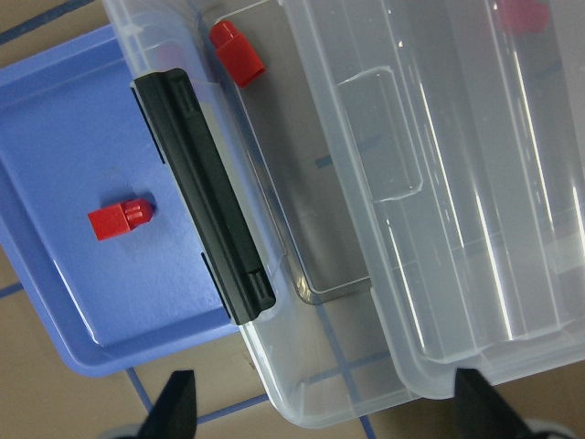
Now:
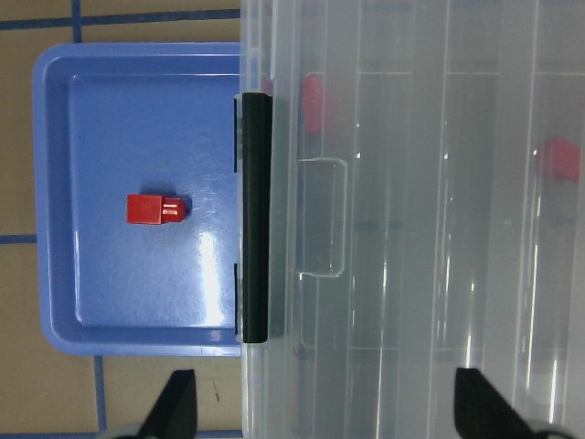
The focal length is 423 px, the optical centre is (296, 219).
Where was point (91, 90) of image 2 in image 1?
[9, 122]
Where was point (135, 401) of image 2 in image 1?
hidden
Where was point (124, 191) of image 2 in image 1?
[85, 211]
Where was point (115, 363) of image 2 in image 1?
[147, 368]
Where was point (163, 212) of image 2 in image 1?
[128, 218]
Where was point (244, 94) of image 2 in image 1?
[136, 80]
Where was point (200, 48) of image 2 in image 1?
[94, 38]
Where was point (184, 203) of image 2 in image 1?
[146, 201]
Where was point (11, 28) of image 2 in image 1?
out of view
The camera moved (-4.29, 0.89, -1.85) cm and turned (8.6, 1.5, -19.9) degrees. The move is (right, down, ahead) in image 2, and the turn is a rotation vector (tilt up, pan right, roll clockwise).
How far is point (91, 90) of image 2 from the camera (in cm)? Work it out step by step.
Match in image 1: (9, 122)
Lens distortion: small
Without the rotation = (9, 122) rotated by (-8.6, -1.5, 19.9) degrees = (43, 94)
Parallax in x = 43 - 91 = -48 px
Pixels from centre = 43 - 296 = -253 px
Depth = (focal length * move right - pixels from centre * move ahead) / parallax = (423 * (-4.29) - (-253) * (-1.85)) / (-48) = (-1814.67 - 468.05) / (-48) = -2282.72 / (-48) = 47.6 cm
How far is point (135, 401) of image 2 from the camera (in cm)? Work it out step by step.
Match in image 1: hidden, so can't triangulate
Depth ~ 49.2 cm
